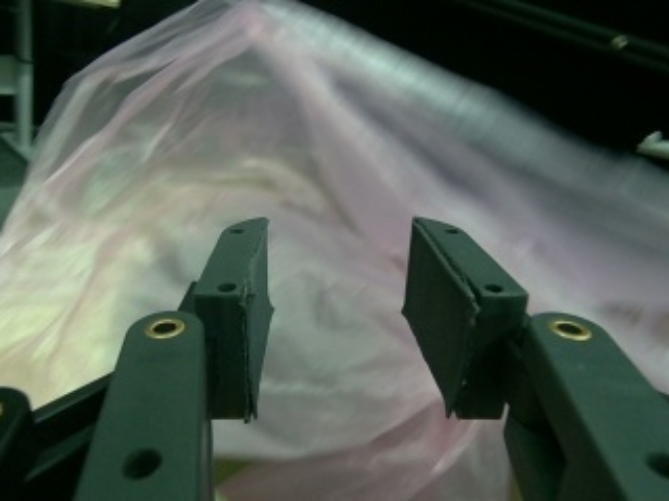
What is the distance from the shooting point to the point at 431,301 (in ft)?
0.312

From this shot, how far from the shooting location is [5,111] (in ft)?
6.437

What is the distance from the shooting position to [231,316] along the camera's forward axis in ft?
0.258

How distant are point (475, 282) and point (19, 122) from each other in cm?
224.9

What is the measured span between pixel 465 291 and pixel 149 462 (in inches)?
2.13

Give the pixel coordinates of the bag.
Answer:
(331, 136)

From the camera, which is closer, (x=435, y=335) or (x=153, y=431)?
(x=153, y=431)

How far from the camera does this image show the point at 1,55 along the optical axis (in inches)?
65.40

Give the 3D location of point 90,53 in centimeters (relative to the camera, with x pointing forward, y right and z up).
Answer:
(197.5, -110.6, 89.8)

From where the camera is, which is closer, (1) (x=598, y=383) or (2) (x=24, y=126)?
(1) (x=598, y=383)

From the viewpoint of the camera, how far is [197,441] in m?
0.050

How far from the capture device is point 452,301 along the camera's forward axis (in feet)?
0.274

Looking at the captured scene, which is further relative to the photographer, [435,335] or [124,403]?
[435,335]

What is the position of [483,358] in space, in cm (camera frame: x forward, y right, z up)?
(7.8, 2.5, -1.8)

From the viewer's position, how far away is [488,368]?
0.079m

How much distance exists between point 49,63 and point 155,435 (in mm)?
2465

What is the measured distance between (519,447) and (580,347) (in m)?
0.017

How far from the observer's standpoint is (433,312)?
9.3 centimetres
